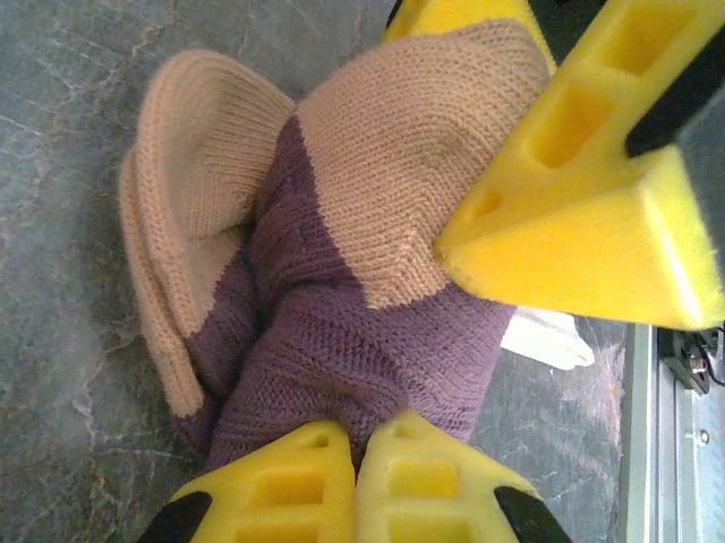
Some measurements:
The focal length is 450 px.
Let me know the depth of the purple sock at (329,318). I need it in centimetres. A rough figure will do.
Estimated at 8 cm.
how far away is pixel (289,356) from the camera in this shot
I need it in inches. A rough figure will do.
It's roughly 3 in from the lens.
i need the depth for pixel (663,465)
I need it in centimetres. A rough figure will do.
It's roughly 27 cm from the lens.
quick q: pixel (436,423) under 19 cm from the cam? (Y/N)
Y
